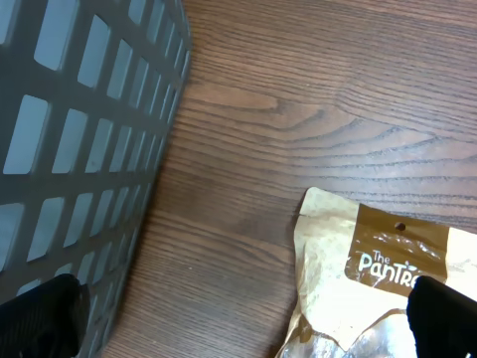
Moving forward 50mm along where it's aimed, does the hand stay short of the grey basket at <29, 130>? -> no
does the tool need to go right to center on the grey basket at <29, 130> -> no
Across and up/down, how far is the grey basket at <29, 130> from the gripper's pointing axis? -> left: 70mm / up: 39mm
